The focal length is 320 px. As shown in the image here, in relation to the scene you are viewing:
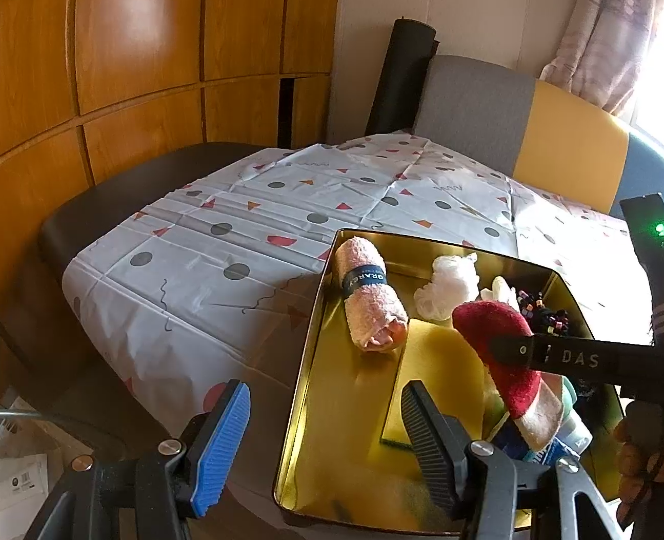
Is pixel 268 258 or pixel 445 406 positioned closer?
pixel 445 406

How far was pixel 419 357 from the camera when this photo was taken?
228mm

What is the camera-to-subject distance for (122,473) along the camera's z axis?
0.058 m

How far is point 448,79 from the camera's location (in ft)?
2.990

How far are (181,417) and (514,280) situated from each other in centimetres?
37.6

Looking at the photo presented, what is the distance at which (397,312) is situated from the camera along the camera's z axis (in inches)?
9.77

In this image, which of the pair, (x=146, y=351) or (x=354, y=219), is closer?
(x=146, y=351)

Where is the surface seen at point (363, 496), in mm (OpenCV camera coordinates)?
(22, 149, 169)

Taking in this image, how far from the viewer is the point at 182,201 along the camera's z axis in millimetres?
476

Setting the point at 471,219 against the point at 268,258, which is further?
the point at 471,219

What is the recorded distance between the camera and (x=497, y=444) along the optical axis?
0.172m

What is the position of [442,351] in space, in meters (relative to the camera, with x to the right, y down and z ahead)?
(0.087, 0.063, 0.232)

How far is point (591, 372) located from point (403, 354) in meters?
0.144

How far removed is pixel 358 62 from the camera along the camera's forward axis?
48.93 inches

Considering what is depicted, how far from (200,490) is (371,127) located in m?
1.288

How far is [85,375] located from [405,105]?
4.467 ft

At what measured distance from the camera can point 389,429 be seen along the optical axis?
203 mm

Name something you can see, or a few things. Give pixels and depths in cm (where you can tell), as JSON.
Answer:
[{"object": "rolled pink towel", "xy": [373, 302], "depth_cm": 25.4}, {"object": "gold tin tray", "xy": [312, 384]}, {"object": "yellow sponge", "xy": [440, 369], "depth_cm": 22.0}, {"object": "red sock", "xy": [513, 381], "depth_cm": 17.9}]
